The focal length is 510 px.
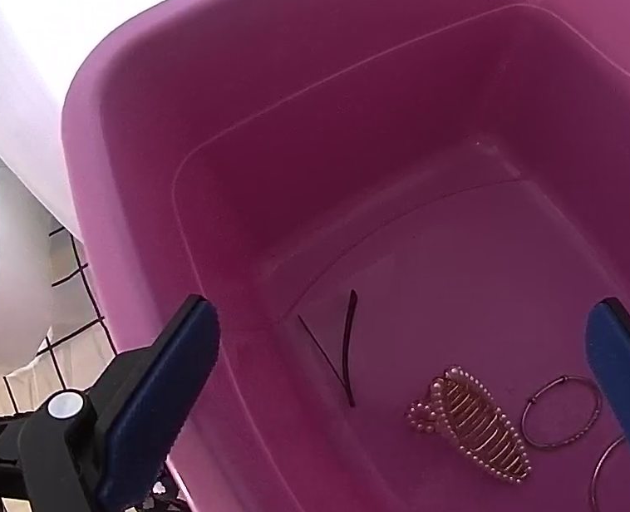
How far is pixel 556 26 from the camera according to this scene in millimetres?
226

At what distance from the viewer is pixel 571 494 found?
257mm

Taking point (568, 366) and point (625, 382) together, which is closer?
point (625, 382)

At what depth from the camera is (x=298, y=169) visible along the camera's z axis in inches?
10.41

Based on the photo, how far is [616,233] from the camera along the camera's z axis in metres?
0.275

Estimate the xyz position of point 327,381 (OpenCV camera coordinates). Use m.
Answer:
(0.006, 0.074, 0.293)

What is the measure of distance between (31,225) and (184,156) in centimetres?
18.1

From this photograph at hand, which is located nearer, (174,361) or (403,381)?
(174,361)

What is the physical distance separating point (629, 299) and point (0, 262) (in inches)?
15.43

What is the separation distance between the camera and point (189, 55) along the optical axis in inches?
6.80

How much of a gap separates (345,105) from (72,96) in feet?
0.439

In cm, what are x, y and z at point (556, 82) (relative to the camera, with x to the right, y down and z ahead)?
(13.5, -9.5, 25.1)

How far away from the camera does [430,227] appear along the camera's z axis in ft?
1.044

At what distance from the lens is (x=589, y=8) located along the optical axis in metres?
0.201

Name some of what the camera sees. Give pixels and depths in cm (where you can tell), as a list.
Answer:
- small thin bangle (559,411)
- pink plastic tub (138,74): 16.3 cm
- dark hair pin (346,344): 29.9 cm
- larger bangle (628,489)

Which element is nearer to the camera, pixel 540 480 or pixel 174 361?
pixel 174 361

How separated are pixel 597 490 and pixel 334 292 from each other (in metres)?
0.207

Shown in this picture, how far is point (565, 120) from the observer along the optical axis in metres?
0.263
